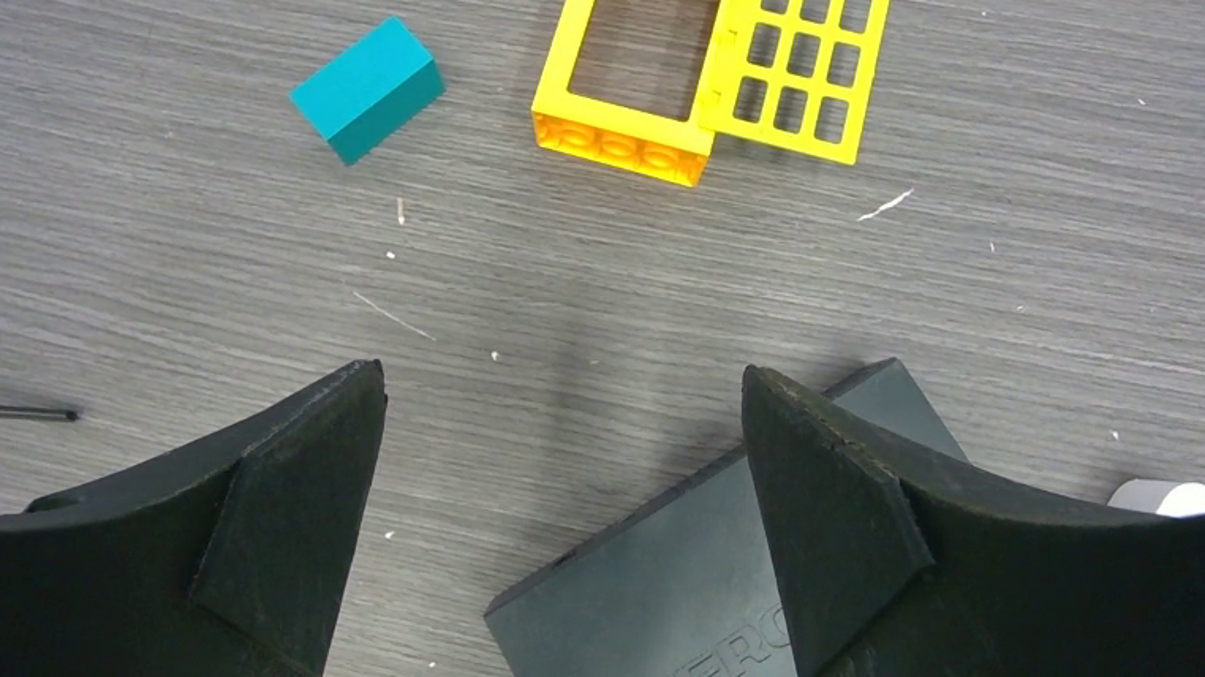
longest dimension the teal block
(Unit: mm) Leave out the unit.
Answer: 49
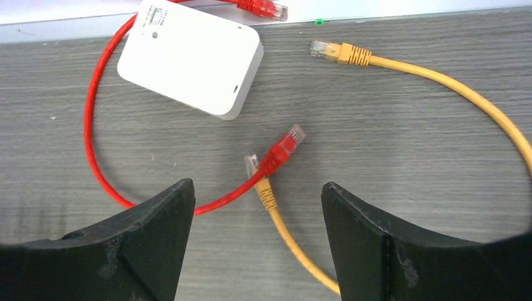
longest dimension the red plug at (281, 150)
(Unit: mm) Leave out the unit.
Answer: 42
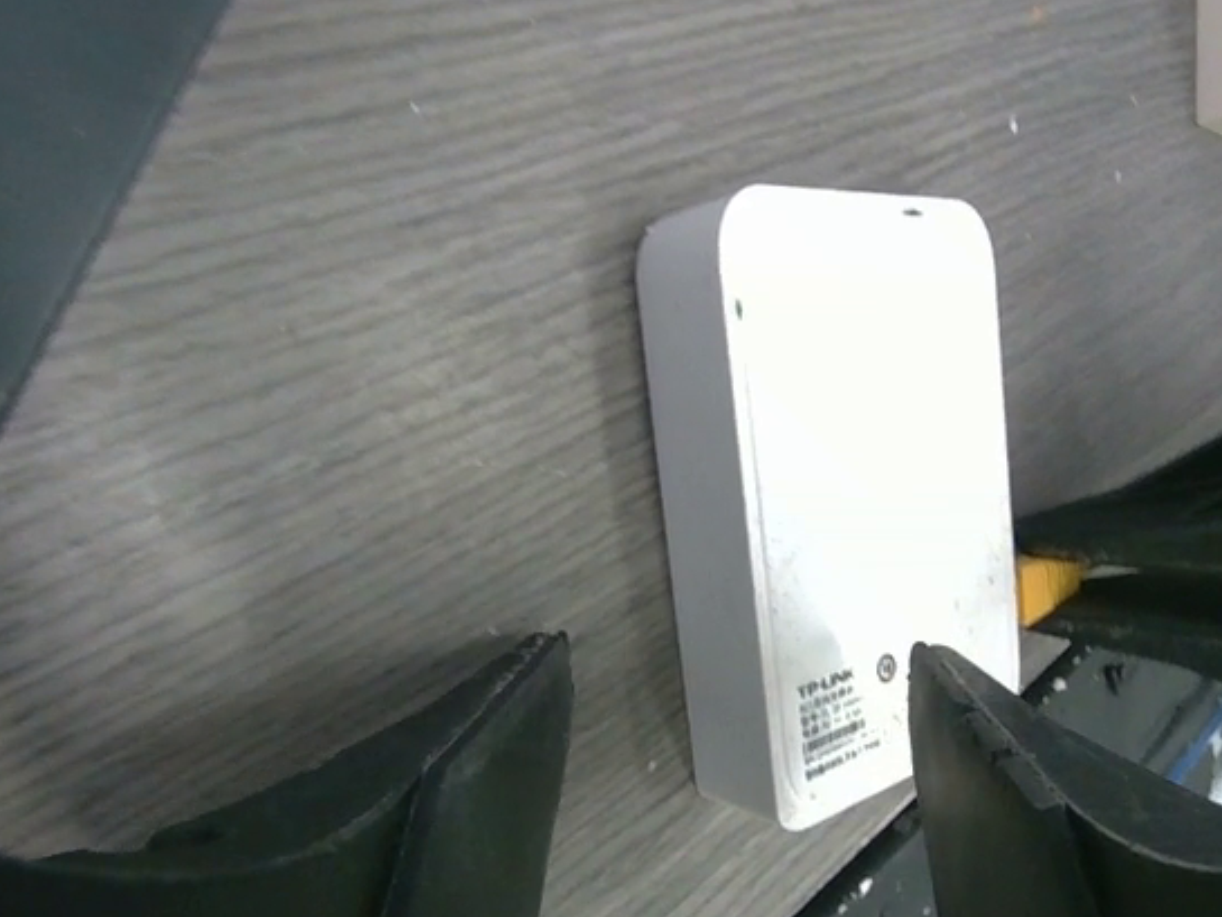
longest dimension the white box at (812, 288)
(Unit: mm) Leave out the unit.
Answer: 101
